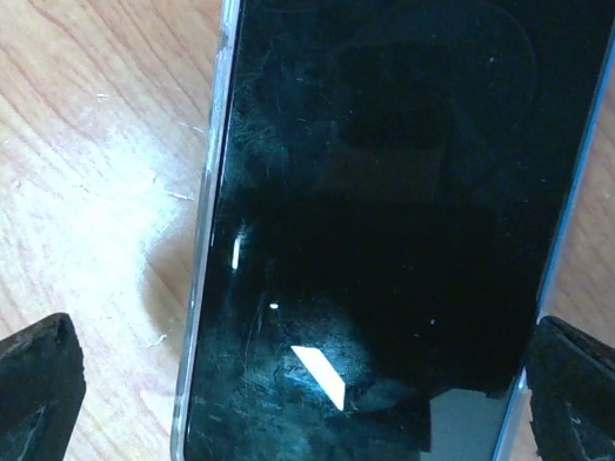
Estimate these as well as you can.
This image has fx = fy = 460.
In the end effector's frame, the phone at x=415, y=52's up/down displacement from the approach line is 51 mm up.
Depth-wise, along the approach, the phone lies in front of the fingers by 32 mm.
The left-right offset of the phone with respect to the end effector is 24 mm to the right.
